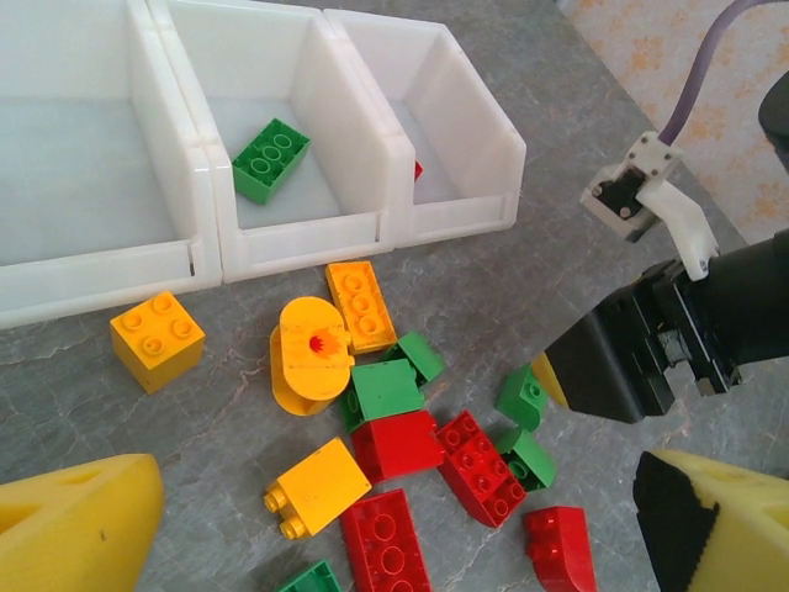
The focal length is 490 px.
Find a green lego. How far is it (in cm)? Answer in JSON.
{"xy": [271, 158], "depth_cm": 34.8}
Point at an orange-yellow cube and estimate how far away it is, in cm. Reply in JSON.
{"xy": [155, 337], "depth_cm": 23.3}
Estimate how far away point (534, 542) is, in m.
0.296
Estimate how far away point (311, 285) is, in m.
0.331
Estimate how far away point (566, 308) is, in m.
0.421
